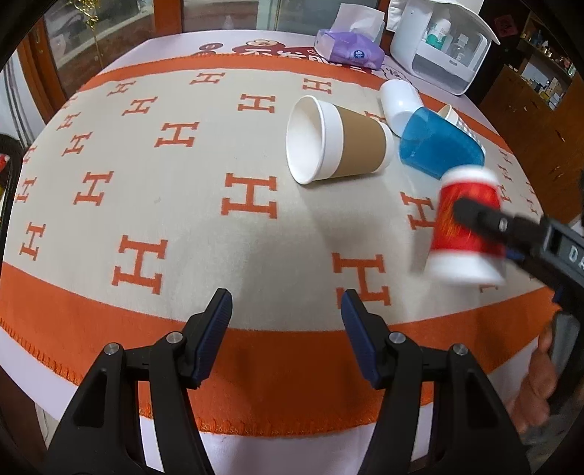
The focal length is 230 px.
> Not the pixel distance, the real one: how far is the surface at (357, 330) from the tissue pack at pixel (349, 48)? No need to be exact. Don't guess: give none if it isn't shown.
523 mm
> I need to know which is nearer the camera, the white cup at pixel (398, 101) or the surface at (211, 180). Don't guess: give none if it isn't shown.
the surface at (211, 180)
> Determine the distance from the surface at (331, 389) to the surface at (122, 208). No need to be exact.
230 mm
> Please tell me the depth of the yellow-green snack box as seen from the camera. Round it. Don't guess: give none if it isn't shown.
none
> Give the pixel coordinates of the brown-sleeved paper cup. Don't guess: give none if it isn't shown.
(338, 140)
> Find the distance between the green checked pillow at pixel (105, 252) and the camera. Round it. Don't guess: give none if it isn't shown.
none
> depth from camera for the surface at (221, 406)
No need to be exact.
117 mm
